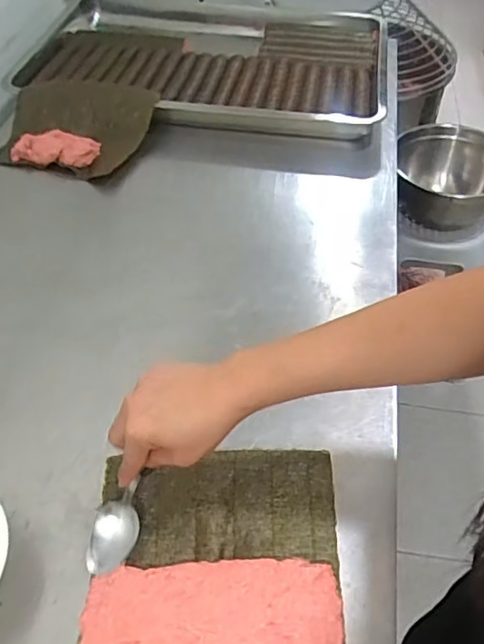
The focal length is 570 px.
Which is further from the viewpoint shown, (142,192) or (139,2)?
(139,2)

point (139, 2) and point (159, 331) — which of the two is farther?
point (139, 2)

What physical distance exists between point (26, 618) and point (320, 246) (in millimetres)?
500

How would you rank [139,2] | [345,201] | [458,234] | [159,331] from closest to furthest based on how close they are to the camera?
[159,331], [345,201], [139,2], [458,234]

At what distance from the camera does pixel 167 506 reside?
1.615 ft

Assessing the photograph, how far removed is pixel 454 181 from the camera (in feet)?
4.30

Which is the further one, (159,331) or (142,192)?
(142,192)

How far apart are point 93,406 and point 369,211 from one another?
441 mm

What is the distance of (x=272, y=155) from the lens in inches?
33.23

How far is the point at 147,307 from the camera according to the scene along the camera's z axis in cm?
65.5

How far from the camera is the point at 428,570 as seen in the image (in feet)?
3.88

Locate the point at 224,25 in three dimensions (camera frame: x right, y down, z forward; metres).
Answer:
(-0.032, -0.560, 1.090)

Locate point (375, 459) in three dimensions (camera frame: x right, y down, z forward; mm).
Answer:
(124, 127, 517)

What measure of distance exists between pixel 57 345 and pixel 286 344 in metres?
0.31

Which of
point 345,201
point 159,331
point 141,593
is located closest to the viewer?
point 141,593

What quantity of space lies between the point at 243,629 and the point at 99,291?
0.40m

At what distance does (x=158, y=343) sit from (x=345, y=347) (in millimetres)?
282

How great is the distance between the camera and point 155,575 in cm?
45.2

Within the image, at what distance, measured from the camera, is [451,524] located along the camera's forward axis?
4.076ft

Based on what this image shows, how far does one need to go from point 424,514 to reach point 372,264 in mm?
818

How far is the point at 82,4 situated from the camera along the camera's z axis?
1.09 metres

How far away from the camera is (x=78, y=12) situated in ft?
3.58

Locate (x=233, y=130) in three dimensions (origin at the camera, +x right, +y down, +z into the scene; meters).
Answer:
(-0.012, -0.295, 0.886)
